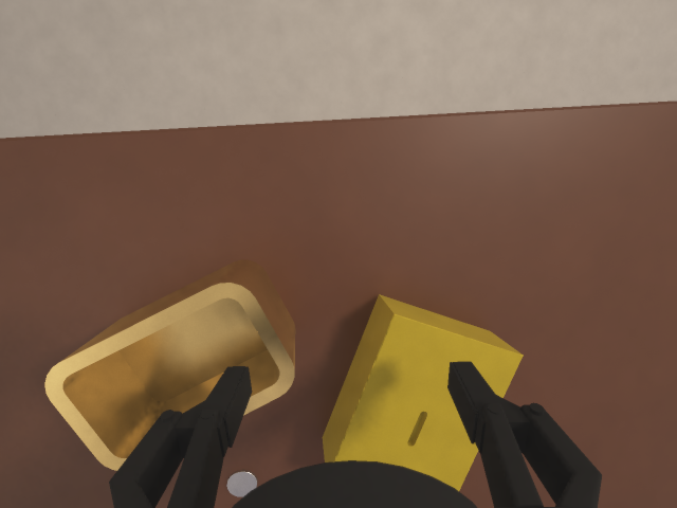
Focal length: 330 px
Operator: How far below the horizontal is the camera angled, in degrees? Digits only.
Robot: 77
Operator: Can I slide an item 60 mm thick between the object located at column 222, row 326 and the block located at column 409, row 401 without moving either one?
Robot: No.
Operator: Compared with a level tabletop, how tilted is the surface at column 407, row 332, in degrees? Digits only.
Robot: 0
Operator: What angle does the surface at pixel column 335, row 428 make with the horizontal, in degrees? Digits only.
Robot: 90
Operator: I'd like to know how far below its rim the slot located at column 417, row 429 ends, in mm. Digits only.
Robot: 4
